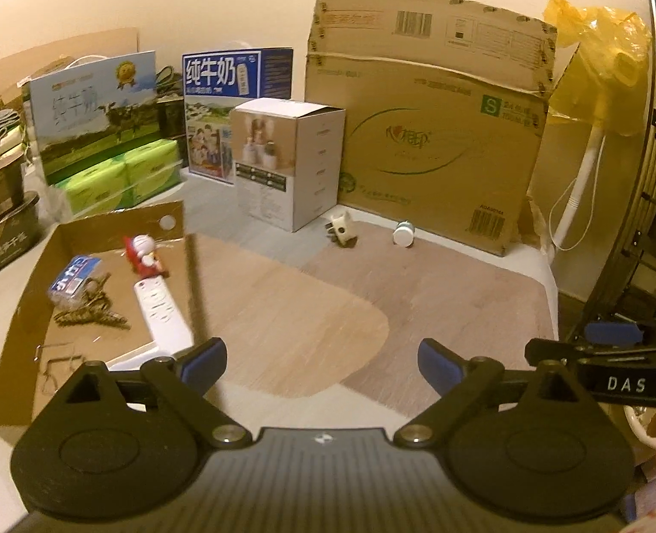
From the lens, the surface at (350,173) is about 21 inches away.
The depth at the surface at (241,239) is 18 inches.
The actual distance between the surface at (241,239) and the surface at (223,427) is close to 17 inches.
The actual distance between the surface at (350,173) and the surface at (246,92) is close to 9 inches.
The z-distance from the camera to the surface at (141,427) is 2 inches.
Depth comparison of the surface at (246,92) and the surface at (563,198): the farther is the surface at (563,198).
